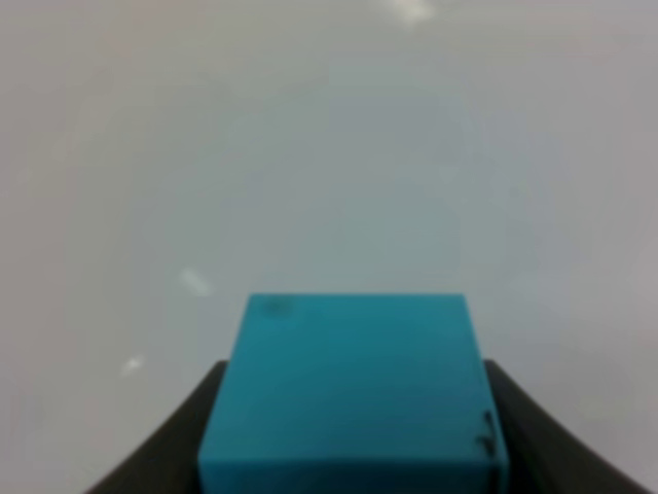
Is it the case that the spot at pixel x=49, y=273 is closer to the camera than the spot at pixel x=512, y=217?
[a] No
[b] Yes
b
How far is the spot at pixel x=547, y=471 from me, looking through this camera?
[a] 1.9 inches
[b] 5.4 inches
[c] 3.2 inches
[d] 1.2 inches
c
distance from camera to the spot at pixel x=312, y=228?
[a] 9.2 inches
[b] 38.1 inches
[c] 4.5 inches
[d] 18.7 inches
a
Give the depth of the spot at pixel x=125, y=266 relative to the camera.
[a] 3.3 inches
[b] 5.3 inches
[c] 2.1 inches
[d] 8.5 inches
d
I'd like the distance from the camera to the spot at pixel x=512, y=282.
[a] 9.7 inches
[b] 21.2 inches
a
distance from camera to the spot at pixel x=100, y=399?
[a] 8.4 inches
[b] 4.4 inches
a
